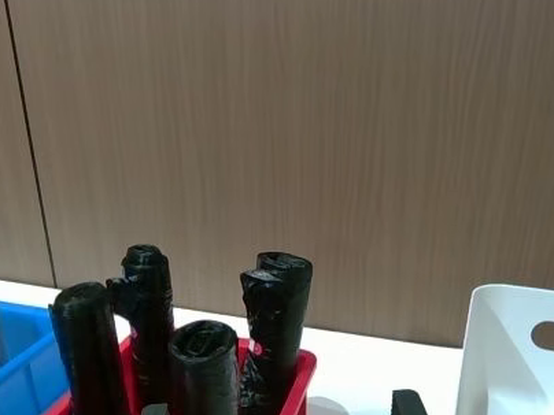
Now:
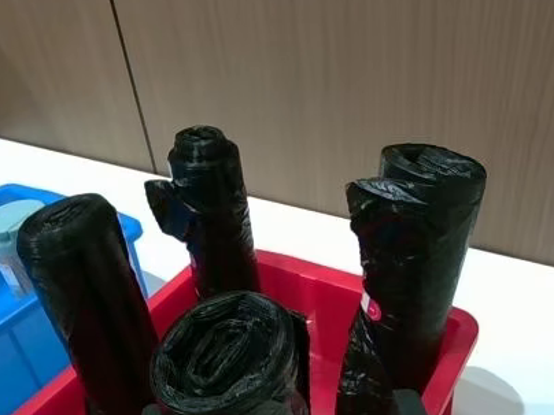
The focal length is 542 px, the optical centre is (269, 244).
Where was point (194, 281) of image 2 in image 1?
[132, 348]
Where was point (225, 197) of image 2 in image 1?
[159, 288]
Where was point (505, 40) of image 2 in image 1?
[316, 194]
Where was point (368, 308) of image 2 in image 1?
[253, 349]
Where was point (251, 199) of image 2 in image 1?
hidden
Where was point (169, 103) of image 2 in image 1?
[75, 231]
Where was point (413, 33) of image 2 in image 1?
[262, 188]
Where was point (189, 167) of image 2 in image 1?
[138, 268]
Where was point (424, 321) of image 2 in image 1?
[286, 351]
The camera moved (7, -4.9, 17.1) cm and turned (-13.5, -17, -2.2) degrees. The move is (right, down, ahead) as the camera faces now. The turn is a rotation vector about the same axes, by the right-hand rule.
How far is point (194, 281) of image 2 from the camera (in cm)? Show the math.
Same point in image 1: (132, 348)
Lens distortion: small
With the camera's turn undone = (132, 348) rotated by (13.5, 17, 2.2) degrees = (296, 215)
Disparity in x = 296 − 194 = 102 px
Pixels from centre = 296 − 269 = 27 px
Depth = (focal length × move right − pixels from centre × move ahead) / disparity = (542 × 7 − 27 × 17.1) / 102 = (3794 − 461.7) / 102 = 3332.3 / 102 = 32.7 cm
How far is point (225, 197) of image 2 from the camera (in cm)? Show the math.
Same point in image 1: (159, 288)
Lens distortion: small
With the camera's turn undone = (159, 288) rotated by (13.5, 17, 2.2) degrees = (323, 158)
Disparity in x = 323 − 225 = 98 px
Pixels from centre = 323 − 269 = 54 px
Depth = (focal length × move right − pixels from centre × move ahead) / disparity = (542 × 7 − 54 × 17.1) / 98 = (3794 − 923.4) / 98 = 2870.6 / 98 = 29.3 cm
